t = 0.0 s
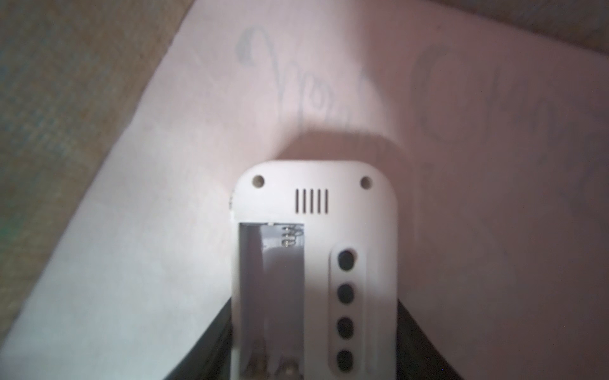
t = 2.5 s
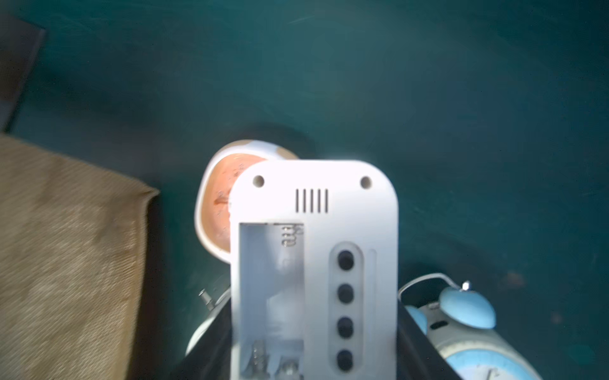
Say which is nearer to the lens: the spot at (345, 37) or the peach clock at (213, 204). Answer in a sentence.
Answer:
I'd say the peach clock at (213, 204).
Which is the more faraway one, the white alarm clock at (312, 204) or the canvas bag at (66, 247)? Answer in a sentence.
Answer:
The canvas bag is the farther one.
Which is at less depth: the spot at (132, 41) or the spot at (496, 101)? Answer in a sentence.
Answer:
The spot at (496, 101) is nearer the lens.
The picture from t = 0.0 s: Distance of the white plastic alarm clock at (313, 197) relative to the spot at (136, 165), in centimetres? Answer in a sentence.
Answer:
I'd say 7.9 cm.
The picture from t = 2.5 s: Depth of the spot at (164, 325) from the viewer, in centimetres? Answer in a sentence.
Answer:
The camera is 22.2 cm from the spot at (164, 325).
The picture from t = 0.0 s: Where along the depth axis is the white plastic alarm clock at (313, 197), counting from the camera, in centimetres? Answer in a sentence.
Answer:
The camera is 6.9 cm from the white plastic alarm clock at (313, 197).
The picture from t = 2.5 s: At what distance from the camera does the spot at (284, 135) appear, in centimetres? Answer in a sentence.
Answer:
I'd say 21.8 cm.
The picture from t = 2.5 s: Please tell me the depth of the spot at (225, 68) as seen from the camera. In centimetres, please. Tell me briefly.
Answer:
23.3 cm from the camera.
